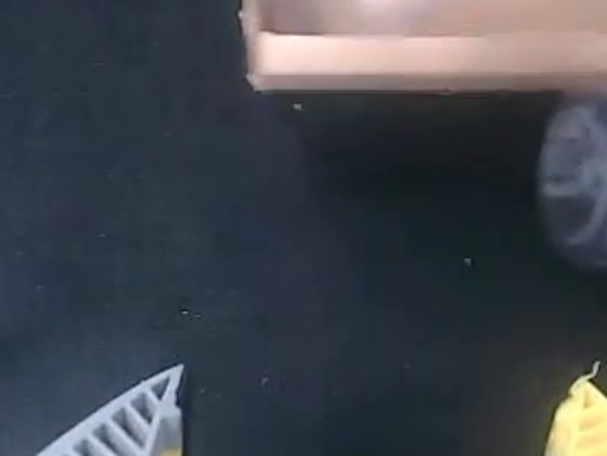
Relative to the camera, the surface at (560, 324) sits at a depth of 21.5 centimeters.
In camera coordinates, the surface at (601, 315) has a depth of 21.5 centimeters.
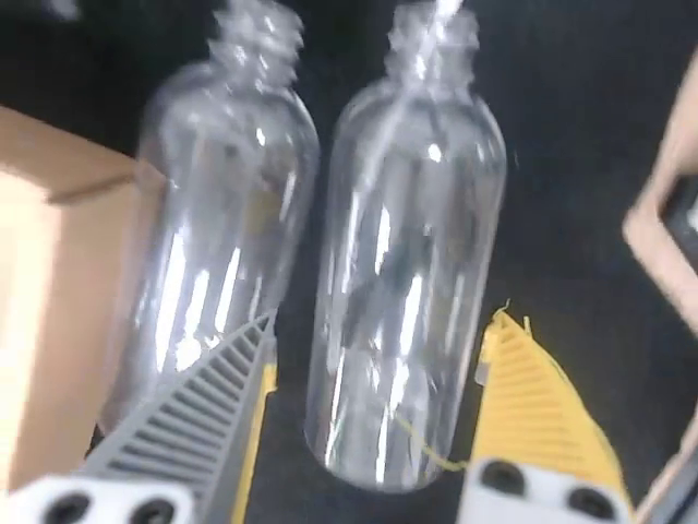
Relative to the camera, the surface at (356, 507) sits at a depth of 17.8 centimeters.
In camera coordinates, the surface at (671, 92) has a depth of 13.6 centimeters.
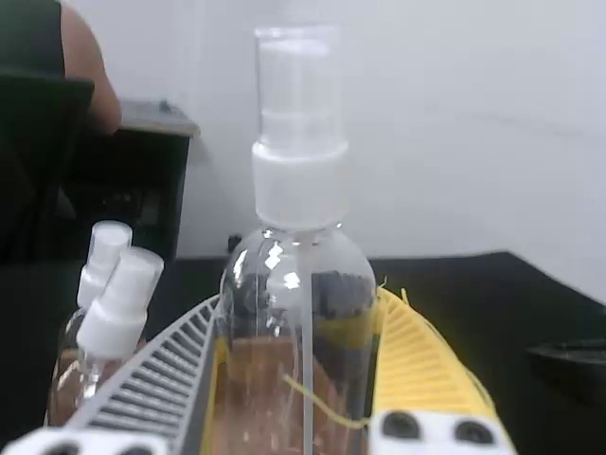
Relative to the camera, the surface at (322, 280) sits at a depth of 10.3 centimeters.
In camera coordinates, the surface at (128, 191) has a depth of 184.9 centimeters.
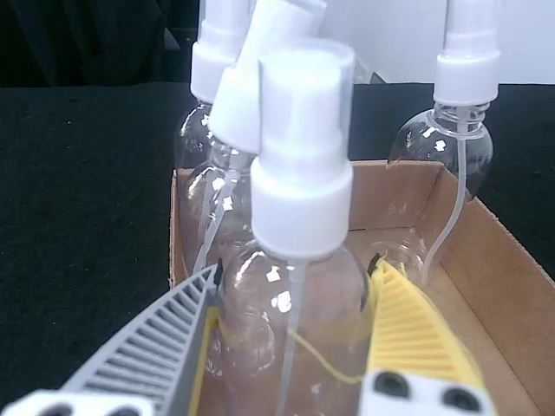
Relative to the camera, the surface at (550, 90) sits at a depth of 51.2 centimeters.
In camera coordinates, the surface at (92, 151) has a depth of 31.7 centimeters.
